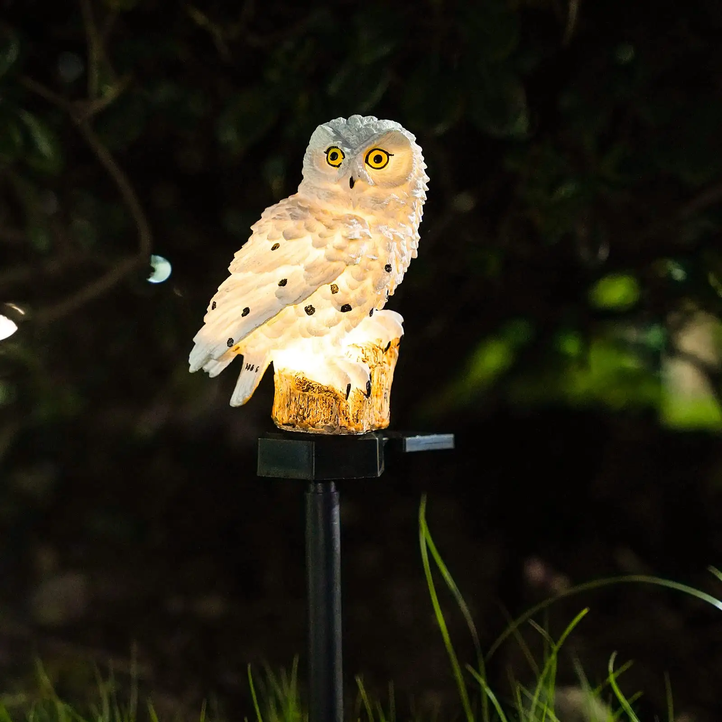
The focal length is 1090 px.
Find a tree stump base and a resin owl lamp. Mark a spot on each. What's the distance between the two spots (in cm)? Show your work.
Tree stump base: pixel (332, 400), depth: about 51.0 cm
Resin owl lamp: pixel (325, 282), depth: about 49.9 cm
Gap across the image: about 5.5 cm
Depth gap = 51.0 - 49.9 = 1.1 cm
Total distance = sqrt(gap across the image^2 + depth gap^2) = sqrt(5.5^2 + 1.1^2) = 5.6 cm
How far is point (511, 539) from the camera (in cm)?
68.4
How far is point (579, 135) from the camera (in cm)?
64.7
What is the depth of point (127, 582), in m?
0.693
